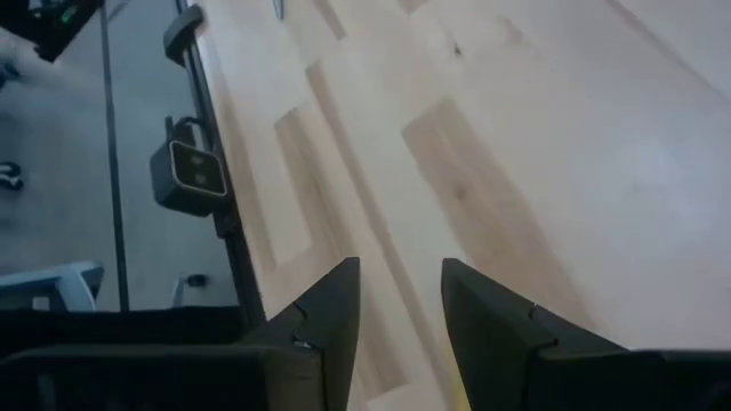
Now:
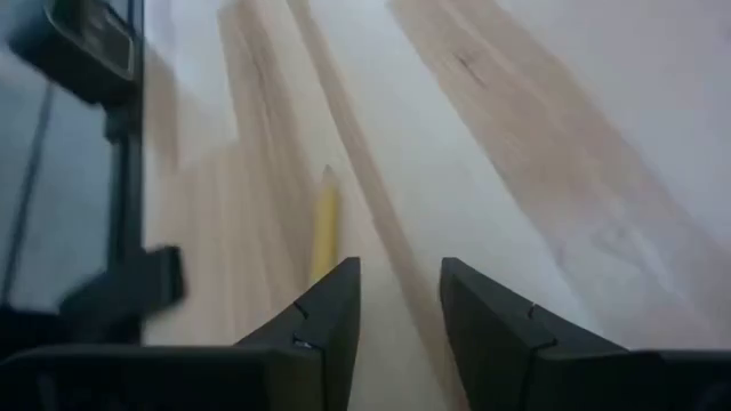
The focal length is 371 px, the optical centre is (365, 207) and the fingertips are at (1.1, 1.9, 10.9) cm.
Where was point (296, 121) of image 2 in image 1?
[350, 235]
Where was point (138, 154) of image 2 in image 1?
[246, 254]
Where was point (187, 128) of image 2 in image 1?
[275, 235]
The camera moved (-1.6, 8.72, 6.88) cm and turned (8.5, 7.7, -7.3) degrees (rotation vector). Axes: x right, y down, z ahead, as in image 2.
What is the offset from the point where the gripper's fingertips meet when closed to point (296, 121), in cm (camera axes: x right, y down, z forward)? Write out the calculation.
Same point in image 1: (350, 235)
Lens distortion: small
Without the rotation = (350, 235) rotated by (-8.5, -7.7, 7.3) degrees = (291, 287)
Parallax in y = 287 - 121 = 166 px
Pixels from centre = 287 - 207 = 80 px
Depth = (focal length · move down - pixels from centre · move ahead) / parallax = (371 · 8.72 - 80 · 6.88) / 166 = (3235.12 - 550.4) / 166 = 2684.72 / 166 = 16.2 cm
Right of the camera = (x - centre x) · depth / focal length = (296 - 365) · 16.2 / 371 = -3.0 cm
Down from the camera = (y - centre y) · depth / focal length = (121 - 207) · 16.2 / 371 = -3.8 cm
Offset = (right, down, depth) - fingertips = (-3.0, -3.8, 16.2) - (1.1, 1.9, 10.9) = (-4.1, -5.7, 5.3) cm
Between the fingers? no
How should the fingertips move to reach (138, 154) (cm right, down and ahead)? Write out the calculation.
Same point in image 1: (246, 254)
Lens distortion: small
Without the rotation = (246, 254) rotated by (-8.5, -7.7, 7.3) degrees = (175, 295)
Parallax in y = 295 - 154 = 141 px
Pixels from centre = 295 - 207 = 88 px
Depth = (focal length · move down - pixels from centre · move ahead) / parallax = (371 · 8.72 - 88 · 6.88) / 141 = (3235.12 - 605.44) / 141 = 2629.68 / 141 = 18.7 cm
Right of the camera = (x - centre x) · depth / focal length = (138 - 365) · 18.7 / 371 = -11.4 cm
Down from the camera = (y - centre y) · depth / focal length = (154 - 207) · 18.7 / 371 = -2.7 cm
Offset = (right, down, depth) - fingertips = (-11.4, -2.7, 18.7) - (1.1, 1.9, 10.9) = (-12.5, -4.6, 7.8) cm
Between the fingers? no
